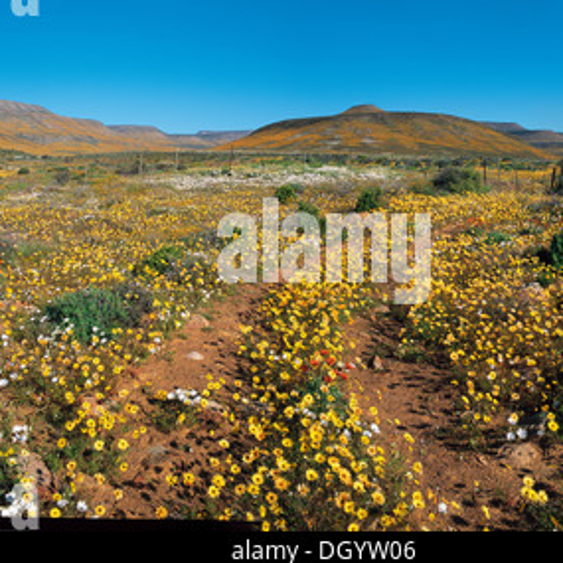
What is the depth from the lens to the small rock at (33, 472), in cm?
276.0
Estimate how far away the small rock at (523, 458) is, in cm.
326.4
